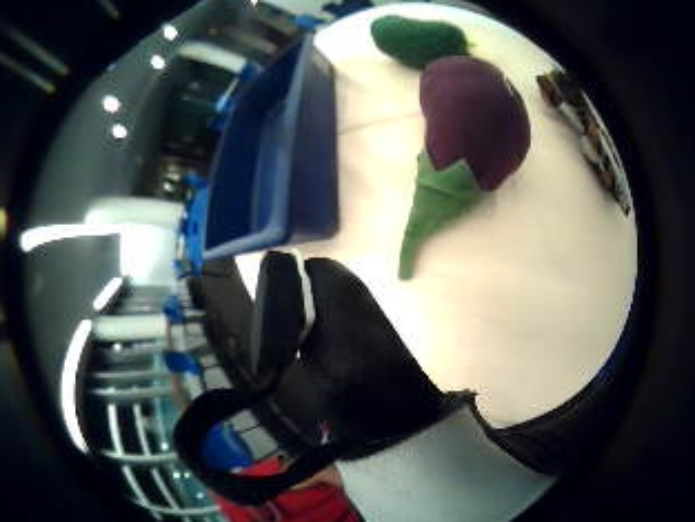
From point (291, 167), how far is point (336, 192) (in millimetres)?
77

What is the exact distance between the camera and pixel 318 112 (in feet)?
0.535

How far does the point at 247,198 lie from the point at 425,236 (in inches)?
11.76

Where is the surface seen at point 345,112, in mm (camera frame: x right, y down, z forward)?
(8, -210, 194)

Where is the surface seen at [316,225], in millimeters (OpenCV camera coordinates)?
(-30, -35, 165)

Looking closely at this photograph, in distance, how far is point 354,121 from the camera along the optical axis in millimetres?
189

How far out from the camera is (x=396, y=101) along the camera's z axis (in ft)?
0.524

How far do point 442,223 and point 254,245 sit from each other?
0.560 feet

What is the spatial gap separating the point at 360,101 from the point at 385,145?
0.093 meters

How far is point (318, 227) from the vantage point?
168 mm

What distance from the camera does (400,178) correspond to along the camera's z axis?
0.166 metres

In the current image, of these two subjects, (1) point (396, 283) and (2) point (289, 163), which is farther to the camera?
(1) point (396, 283)

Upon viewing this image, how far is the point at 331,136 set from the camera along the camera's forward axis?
186 mm

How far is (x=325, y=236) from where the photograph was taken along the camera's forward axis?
0.186 meters

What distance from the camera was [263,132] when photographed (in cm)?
29.2

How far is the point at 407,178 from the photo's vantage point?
163 millimetres

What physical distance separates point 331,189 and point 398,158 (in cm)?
8.1

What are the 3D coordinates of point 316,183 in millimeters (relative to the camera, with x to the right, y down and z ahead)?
(-29, -79, 163)

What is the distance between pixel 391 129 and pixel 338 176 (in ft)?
0.281
